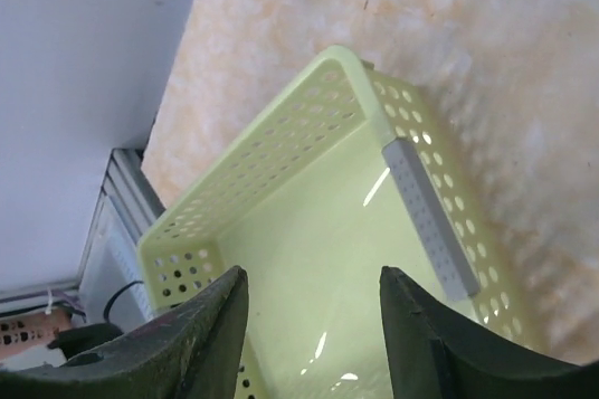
Input: How far does the grey dotted strip extend at its longest, in inches? Roughly is fine.
Output: Probably 3 inches.
